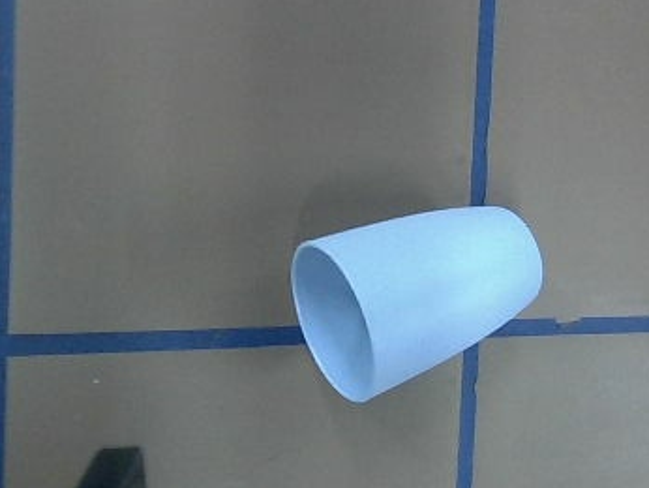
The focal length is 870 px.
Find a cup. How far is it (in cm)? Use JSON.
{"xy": [396, 295], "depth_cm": 36.9}
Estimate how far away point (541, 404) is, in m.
0.491
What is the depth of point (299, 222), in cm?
44.0
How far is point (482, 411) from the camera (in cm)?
47.7
